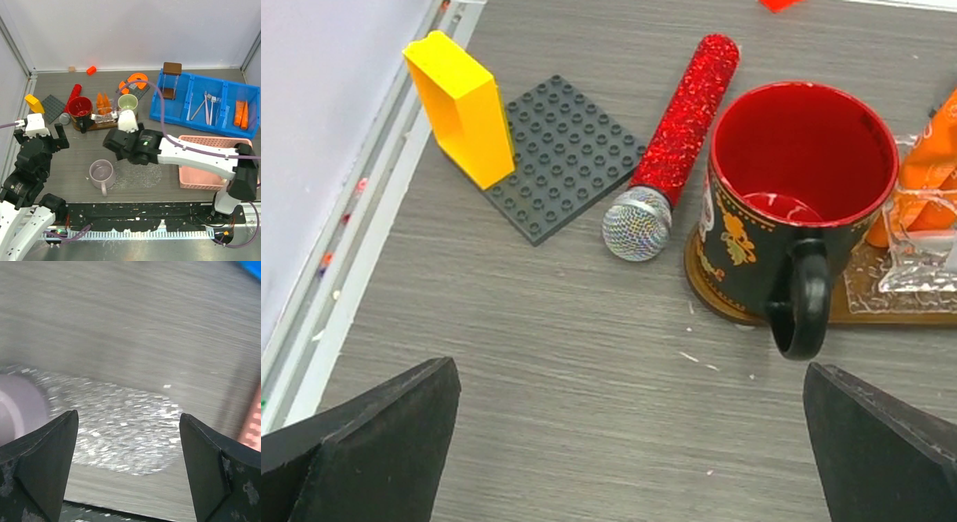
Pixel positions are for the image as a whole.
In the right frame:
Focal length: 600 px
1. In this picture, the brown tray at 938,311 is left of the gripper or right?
right
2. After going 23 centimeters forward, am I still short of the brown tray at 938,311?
nope
